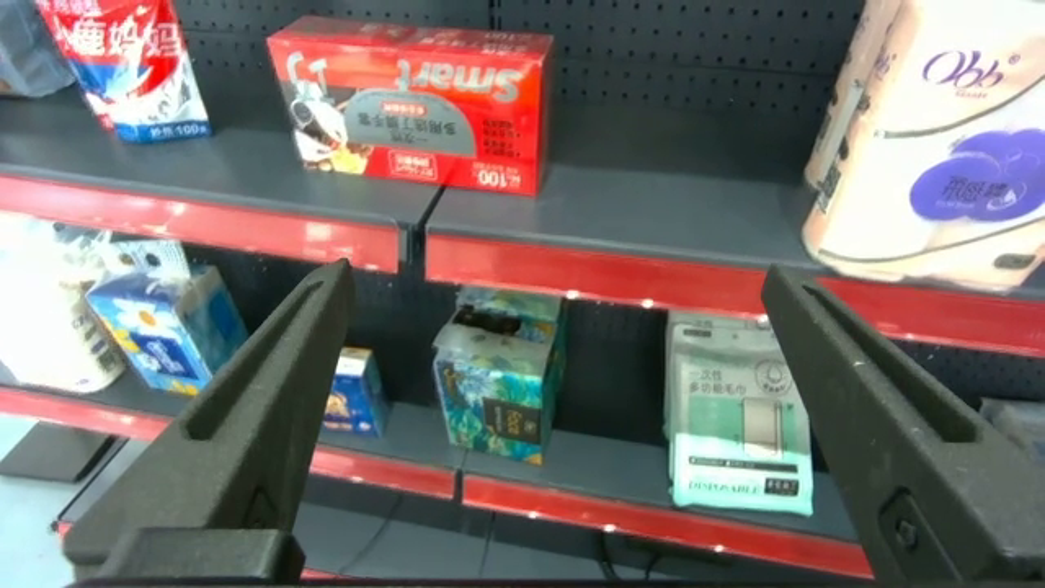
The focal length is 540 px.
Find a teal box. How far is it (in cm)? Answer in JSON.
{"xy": [172, 320], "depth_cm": 65.7}
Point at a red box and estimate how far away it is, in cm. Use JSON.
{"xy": [418, 100], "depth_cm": 44.9}
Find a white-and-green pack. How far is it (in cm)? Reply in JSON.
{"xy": [735, 410], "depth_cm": 68.8}
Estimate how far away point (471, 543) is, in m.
0.95
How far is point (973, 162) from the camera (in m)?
0.34
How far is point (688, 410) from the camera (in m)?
0.69
